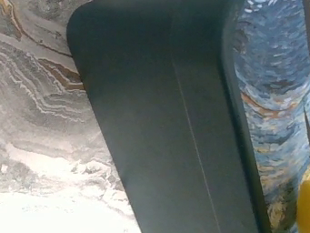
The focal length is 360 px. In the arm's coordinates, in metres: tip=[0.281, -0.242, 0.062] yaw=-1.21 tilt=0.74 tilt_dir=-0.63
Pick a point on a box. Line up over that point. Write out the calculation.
Box: pixel (178, 123)
Where the gripper would land: (53, 155)
Gap right in the picture: about 0.009 m
Gap up in the picture: about 0.021 m
Picture right, in the arm's axes = (cos(yaw), sin(yaw)) = (cos(-1.21), sin(-1.21)) = (0.353, -0.936)
Picture up, in the arm's axes = (-sin(yaw), cos(yaw)) = (0.936, 0.353)
Move = gap right * picture right + gap up * picture up = 0.009 * (0.353, -0.936) + 0.021 * (0.936, 0.353) = (0.023, -0.001) m
Goal = tip + move = (0.281, -0.242) + (0.023, -0.001) = (0.304, -0.243) m
Length of the move = sqrt(0.023^2 + (-0.001)^2) = 0.023 m
Lined up to begin with (within 0.02 m)? 0.023 >= 0.02, so no
